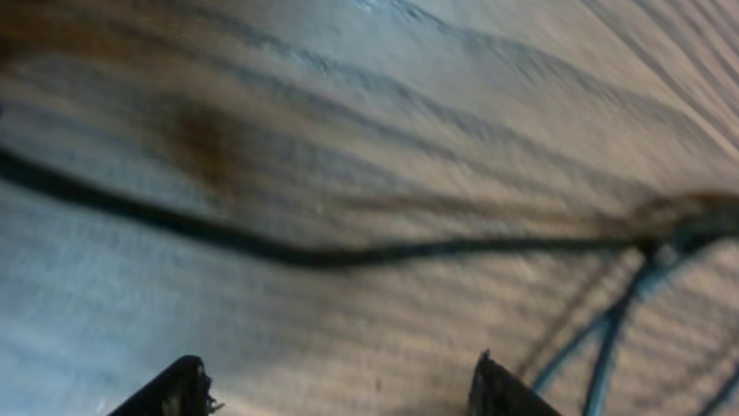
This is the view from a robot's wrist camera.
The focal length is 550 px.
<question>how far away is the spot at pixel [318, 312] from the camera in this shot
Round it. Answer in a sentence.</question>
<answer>The spot at pixel [318, 312] sits about 13 cm away.</answer>
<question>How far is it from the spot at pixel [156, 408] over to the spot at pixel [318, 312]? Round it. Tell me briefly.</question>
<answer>6 cm</answer>
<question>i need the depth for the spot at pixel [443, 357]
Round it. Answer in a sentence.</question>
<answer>The camera is 15 cm from the spot at pixel [443, 357].</answer>
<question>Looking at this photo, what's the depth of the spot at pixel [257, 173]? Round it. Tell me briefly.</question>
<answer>11 cm or so.</answer>
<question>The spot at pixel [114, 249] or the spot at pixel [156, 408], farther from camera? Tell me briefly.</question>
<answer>the spot at pixel [114, 249]</answer>
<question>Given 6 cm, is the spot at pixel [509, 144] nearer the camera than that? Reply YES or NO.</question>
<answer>NO</answer>
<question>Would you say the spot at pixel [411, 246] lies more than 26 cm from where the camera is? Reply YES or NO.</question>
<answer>NO</answer>
